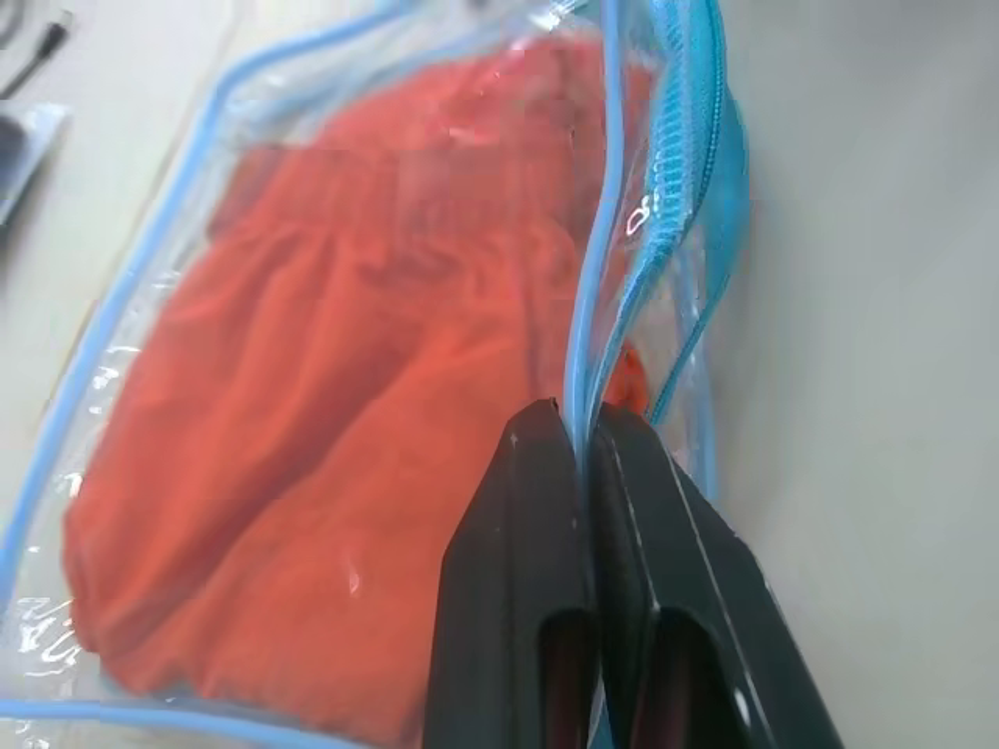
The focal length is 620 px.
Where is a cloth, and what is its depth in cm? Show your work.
Location: (331, 375)
Edge pixels: (214, 699), (471, 60)
Apparent size = sqrt((471 - 214)**2 + (699 - 60)**2) = 689 px
Real size ~ 18.3 cm
Distance from the camera = focal length * real size / apparent size = 620 * 18.3 / 689 = 16.5 cm
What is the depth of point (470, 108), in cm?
17.8
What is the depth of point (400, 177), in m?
0.179
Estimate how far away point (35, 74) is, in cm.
37.6
